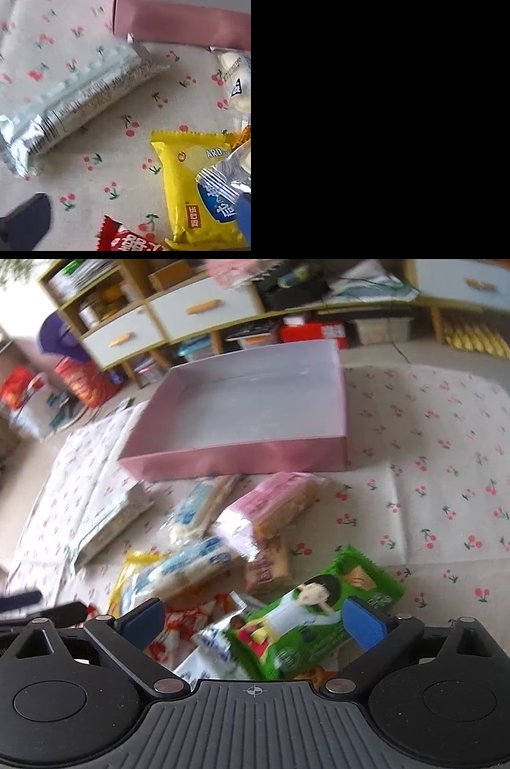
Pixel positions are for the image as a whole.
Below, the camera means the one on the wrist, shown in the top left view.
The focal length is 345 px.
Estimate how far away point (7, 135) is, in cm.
22.4
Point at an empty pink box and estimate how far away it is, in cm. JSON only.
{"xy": [229, 26], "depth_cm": 27.9}
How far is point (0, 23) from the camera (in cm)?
29.5
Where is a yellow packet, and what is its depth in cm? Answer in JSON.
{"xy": [187, 187], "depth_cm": 20.3}
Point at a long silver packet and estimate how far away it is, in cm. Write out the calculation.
Pixel: (72, 109)
Opposite edges: (0, 153), (147, 57)
Apparent span = sqrt((147 - 0)^2 + (153 - 57)^2) = 176 px
True span ≈ 12.7 cm
Distance from the camera = focal length * true span / apparent span = 345 * 12.7 / 176 = 24.9 cm
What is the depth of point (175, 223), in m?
0.189
